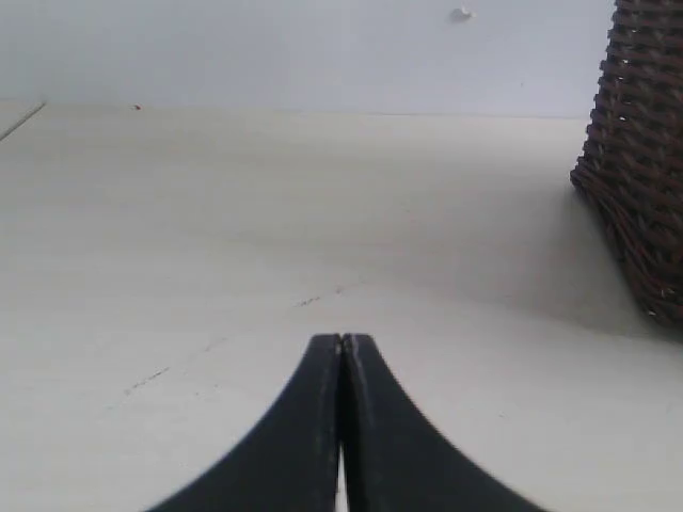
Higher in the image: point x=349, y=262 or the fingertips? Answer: Point x=349, y=262
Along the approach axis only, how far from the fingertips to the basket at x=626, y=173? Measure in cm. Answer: 32.4 cm
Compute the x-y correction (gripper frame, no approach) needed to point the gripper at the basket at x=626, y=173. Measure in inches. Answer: Right by 9.2 in, then down by 1.4 in
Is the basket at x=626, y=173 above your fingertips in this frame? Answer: Yes
